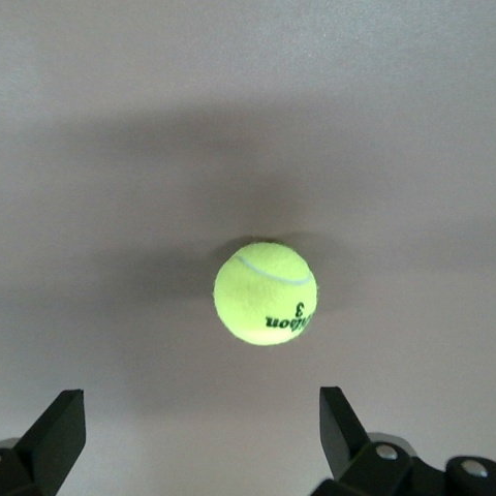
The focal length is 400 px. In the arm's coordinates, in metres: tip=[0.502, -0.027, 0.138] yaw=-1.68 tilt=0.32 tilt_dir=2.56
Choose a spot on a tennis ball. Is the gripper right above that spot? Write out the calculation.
Tennis ball: at (266, 289)
Spot straight below the gripper: (231, 287)
Offset right in the image ≈ 0.022 m
Offset up in the image ≈ 0.001 m
Image right, in the arm's axes = (cos(yaw), sin(yaw)) = (cos(-1.68), sin(-1.68)) = (-0.109, -0.994)
Image up, in the arm's axes = (-sin(yaw), cos(yaw)) = (0.994, -0.109)
Move = offset right × image right + offset up × image up = 0.022 × (-0.109, -0.994) + 0.001 × (0.994, -0.109) = (-0.001, -0.022) m
Goal = tip + move = (0.502, -0.027) + (-0.001, -0.022) = (0.501, -0.049) m
Length of the move = √((-0.001)² + (-0.022)²) = 0.022 m
Lined up (within 0.02 m)? 0.022 ≥ 0.02, so no
